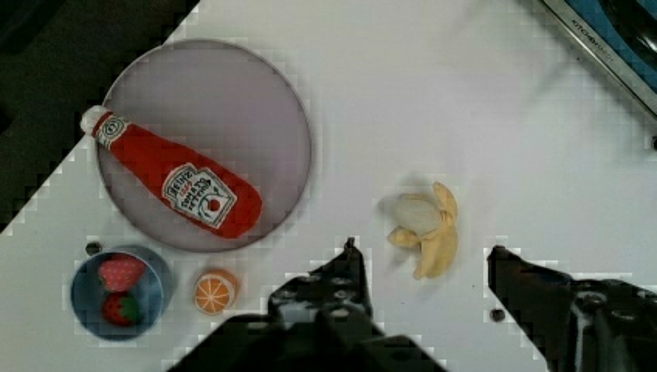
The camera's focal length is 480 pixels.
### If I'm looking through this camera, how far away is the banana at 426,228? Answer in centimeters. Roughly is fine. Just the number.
57

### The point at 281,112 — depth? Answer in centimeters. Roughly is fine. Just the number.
58

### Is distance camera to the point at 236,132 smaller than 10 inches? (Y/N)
N

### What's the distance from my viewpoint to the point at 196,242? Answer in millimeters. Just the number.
571

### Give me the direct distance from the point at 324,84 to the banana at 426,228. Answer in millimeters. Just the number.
215

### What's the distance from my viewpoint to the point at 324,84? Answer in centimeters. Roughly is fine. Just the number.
59

